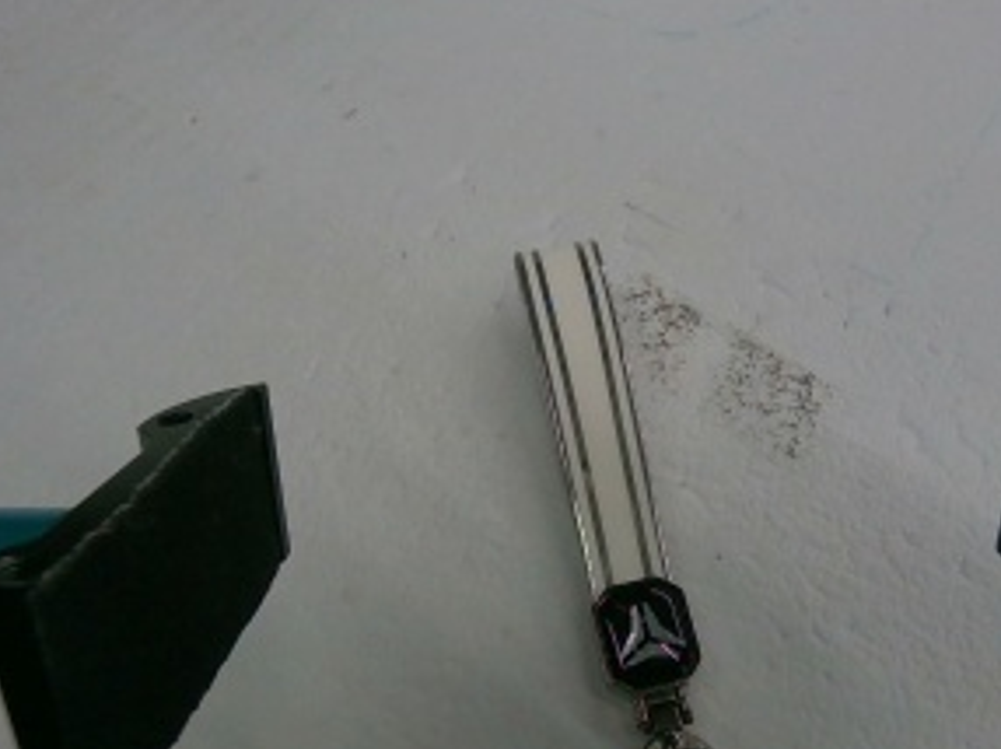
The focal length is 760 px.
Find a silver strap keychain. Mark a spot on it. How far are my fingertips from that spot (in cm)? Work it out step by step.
Where the fingertips would meet: pixel (618, 439), depth ≈ 11.2 cm
Silver strap keychain: pixel (638, 607), depth ≈ 12.7 cm
Ahead = object depth - fingertip depth = 12.7 - 11.2 = 1.5 cm
Right of the fingertips ≈ 0.5 cm
Down from the fingertips ≈ 2.9 cm
Distance = √(ahead² + right² + down²) = √(1.5² + 0.5² + 2.9²) = 3.3 cm
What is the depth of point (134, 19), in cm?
23.4
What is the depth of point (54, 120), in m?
0.210
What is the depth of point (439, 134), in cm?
20.2
